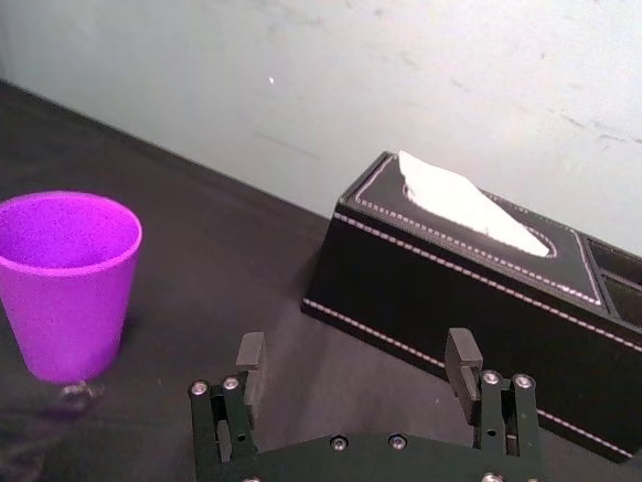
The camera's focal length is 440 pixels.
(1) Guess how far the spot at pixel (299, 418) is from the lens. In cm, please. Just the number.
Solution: 24.3
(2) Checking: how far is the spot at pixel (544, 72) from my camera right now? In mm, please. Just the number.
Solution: 542
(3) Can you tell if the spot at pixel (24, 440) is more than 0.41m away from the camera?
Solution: no
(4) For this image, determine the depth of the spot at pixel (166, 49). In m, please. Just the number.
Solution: 0.721
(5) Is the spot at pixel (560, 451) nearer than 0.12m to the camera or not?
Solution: no
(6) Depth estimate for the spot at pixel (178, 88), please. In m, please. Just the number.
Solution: 0.743
